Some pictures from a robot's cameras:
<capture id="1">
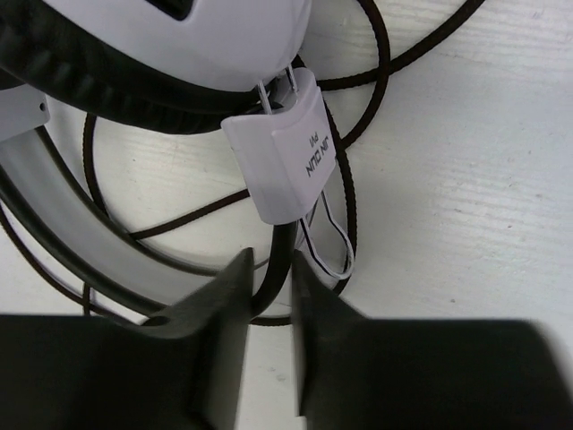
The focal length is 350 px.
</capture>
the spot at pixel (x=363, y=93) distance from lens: 139mm
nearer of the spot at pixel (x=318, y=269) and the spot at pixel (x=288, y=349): The spot at pixel (x=318, y=269)
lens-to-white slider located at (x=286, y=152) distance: 101mm
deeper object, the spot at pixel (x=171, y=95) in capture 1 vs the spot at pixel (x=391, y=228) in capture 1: The spot at pixel (x=391, y=228) in capture 1
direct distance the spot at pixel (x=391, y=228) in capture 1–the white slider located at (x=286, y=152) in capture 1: 76mm
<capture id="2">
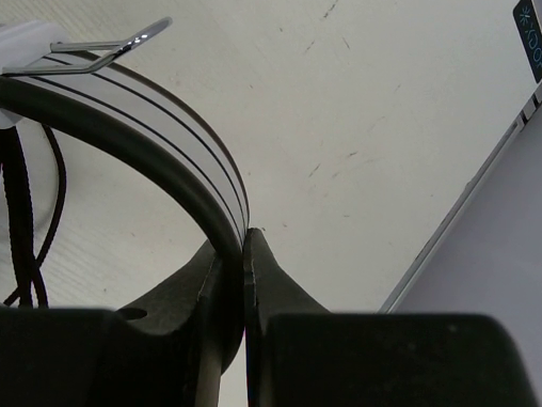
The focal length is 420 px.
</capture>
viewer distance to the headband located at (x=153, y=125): 104mm
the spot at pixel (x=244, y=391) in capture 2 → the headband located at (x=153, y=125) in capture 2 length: 353mm
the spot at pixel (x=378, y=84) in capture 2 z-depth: 385mm
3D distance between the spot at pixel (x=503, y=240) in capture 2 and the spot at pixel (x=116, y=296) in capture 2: 435mm
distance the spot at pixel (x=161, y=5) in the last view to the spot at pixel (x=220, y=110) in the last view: 82mm
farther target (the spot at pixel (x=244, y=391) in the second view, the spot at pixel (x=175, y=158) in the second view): The spot at pixel (x=244, y=391) in the second view
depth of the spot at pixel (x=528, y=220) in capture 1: 138mm
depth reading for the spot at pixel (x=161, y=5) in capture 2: 270mm
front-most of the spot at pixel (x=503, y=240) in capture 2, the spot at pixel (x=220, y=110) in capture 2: The spot at pixel (x=220, y=110) in capture 2
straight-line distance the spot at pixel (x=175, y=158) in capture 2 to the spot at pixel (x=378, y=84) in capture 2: 323mm
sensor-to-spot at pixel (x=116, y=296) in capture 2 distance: 307mm
